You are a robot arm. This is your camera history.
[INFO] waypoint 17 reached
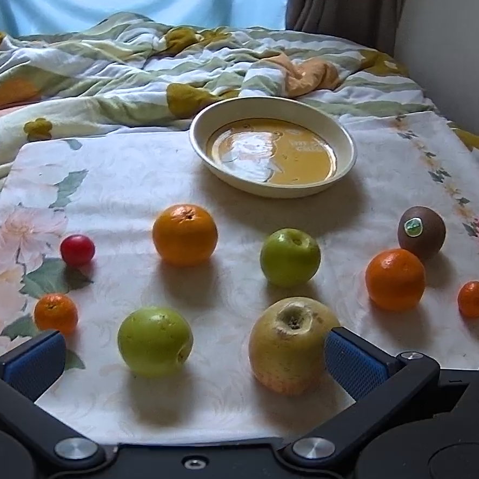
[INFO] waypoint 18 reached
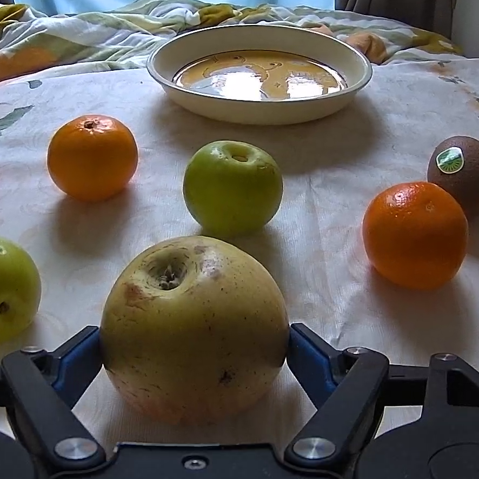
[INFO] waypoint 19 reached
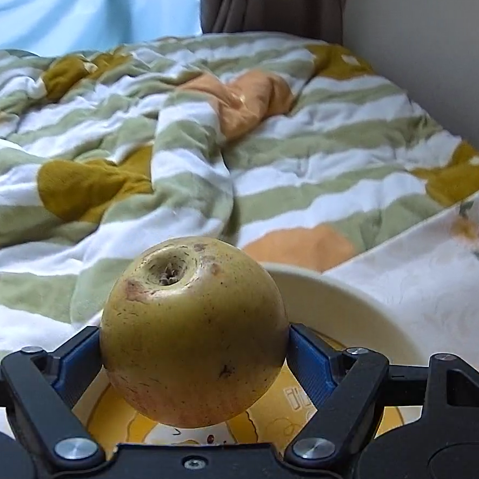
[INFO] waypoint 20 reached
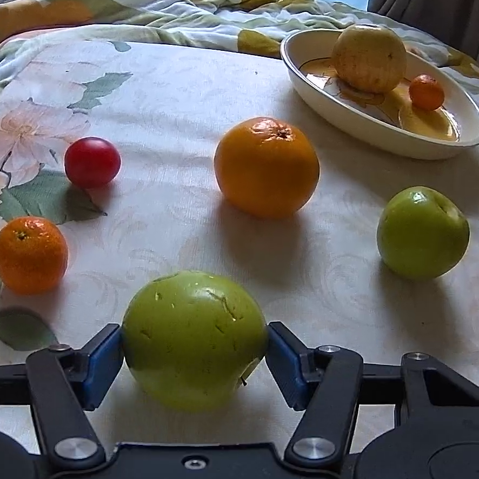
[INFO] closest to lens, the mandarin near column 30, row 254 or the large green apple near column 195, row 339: The large green apple.
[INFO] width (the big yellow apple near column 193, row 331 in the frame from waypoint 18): 6.1 centimetres.
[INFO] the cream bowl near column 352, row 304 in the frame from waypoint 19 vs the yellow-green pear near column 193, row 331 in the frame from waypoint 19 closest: The yellow-green pear.
